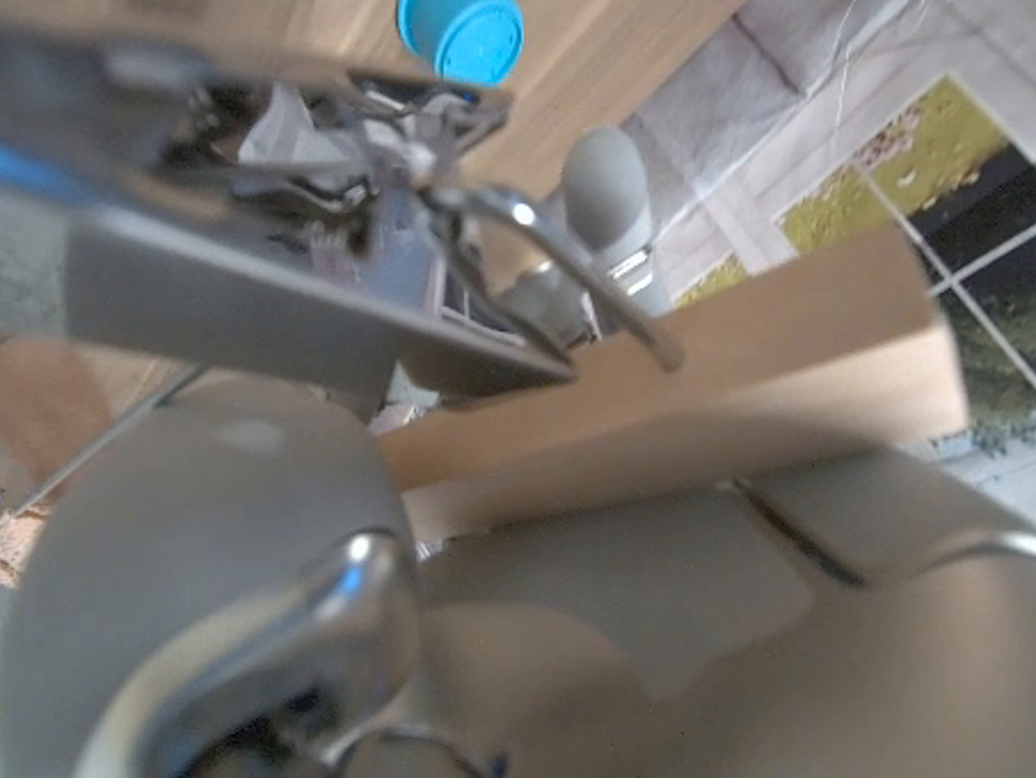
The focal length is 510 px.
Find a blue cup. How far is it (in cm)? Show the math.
Location: (458, 14)
Edges: (396, 20), (522, 20)
Size in the image = 522 - 396 = 126 px
Actual size ≈ 7.7 cm
Distance = focal length × actual size / size in the image = 510 × 7.7 / 126 = 31.2 cm
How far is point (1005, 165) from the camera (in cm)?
37.3
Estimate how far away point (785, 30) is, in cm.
46.4
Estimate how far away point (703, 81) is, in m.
0.511
